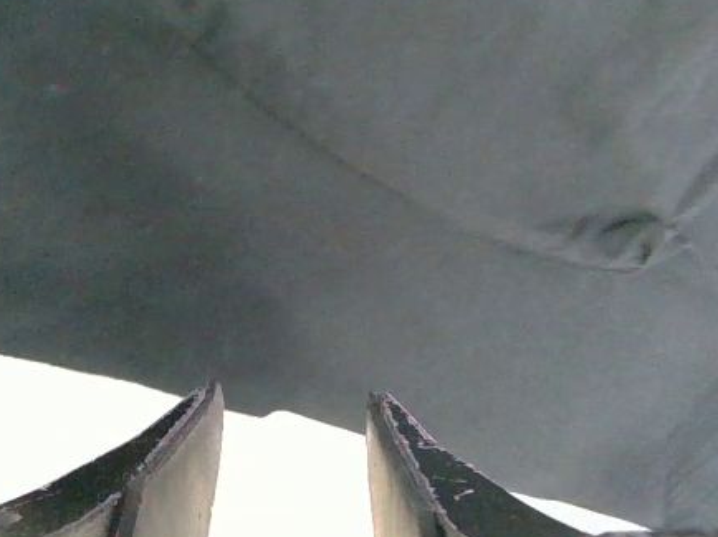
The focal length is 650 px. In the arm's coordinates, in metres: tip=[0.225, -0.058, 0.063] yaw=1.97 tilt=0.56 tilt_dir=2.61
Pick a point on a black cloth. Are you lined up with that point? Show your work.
Black cloth: at (510, 177)
Where the gripper would land: (215, 294)
Error right in the picture: about 0.104 m
Error up in the picture: about 0.022 m
Picture right, in the arm's axes = (cos(yaw), sin(yaw)) = (cos(1.97), sin(1.97)) = (-0.389, 0.921)
Picture up, in the arm's axes = (-sin(yaw), cos(yaw)) = (-0.921, -0.389)
Move = error right * picture right + error up * picture up = 0.104 * (-0.389, 0.921) + 0.022 * (-0.921, -0.389) = (-0.061, 0.087) m
Goal = tip + move = (0.225, -0.058) + (-0.061, 0.087) = (0.164, 0.029) m
Distance to move = sqrt((-0.061)^2 + 0.087^2) = 0.106 m
Lined up (within 0.02 m)? 0.106 >= 0.02, so no
